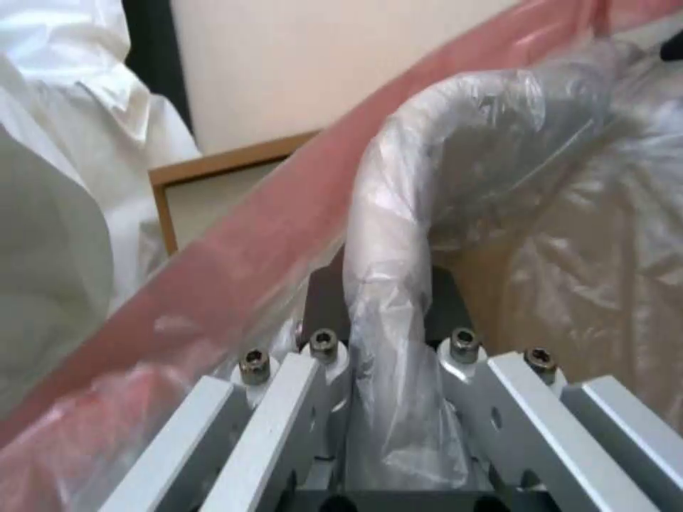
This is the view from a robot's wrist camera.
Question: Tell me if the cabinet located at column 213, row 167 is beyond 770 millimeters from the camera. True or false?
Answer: False.

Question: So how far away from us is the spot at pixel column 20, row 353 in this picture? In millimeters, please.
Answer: About 224 millimeters.

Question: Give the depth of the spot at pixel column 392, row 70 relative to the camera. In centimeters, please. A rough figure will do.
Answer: About 63 centimeters.

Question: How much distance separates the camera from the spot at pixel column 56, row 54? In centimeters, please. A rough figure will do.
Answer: About 42 centimeters.

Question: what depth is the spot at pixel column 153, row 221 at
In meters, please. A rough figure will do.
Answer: About 0.46 meters.

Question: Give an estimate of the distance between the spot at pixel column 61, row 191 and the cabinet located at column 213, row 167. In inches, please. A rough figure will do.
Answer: About 7 inches.

